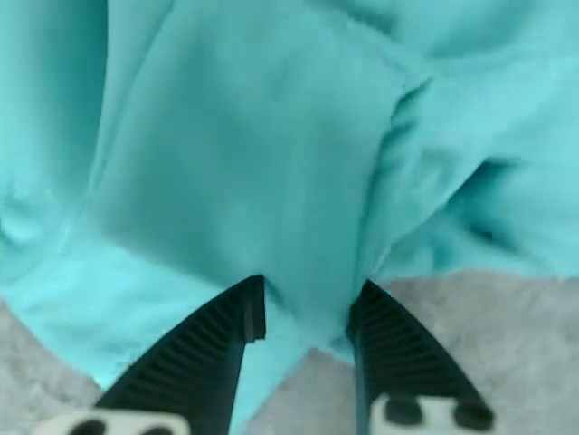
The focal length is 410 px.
Operator: What depth does the camera see the surface at (194, 187) at?
Robot: 13.1 centimetres
Operator: For this image, determine the depth of the teal cloth near (271, 136).
Robot: 12.5 centimetres
Operator: How far away does the surface at (387, 46) sit from the point where this was shot?
Robot: 11.5 centimetres
Operator: What's the difference between how far the surface at (170, 134) is and how far the surface at (207, 384) is from the camera?
Robot: 3.8 centimetres
Operator: how far is it the surface at (207, 384) to the teal cloth near (271, 136)
Robot: 7.2 centimetres
Operator: How much distance lies between the surface at (387, 46) and the surface at (573, 330), point to point?
Robot: 14.2 centimetres
Operator: what's the real distance the surface at (74, 363) to the surface at (194, 187)
Robot: 9.3 centimetres
